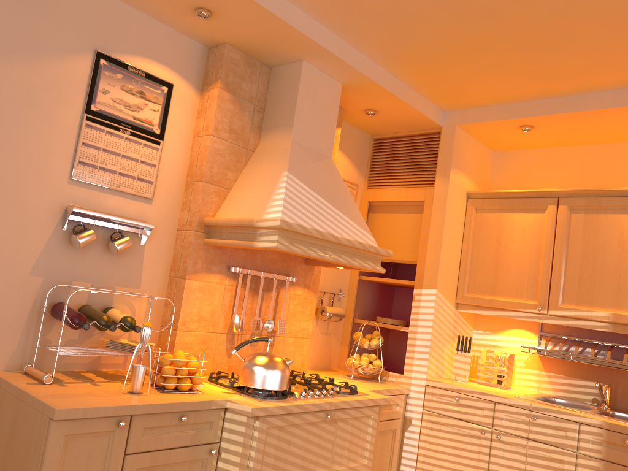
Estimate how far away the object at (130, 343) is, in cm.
247.3
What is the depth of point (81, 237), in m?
2.373
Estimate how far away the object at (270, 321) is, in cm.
309.3
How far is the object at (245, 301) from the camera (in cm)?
294.0
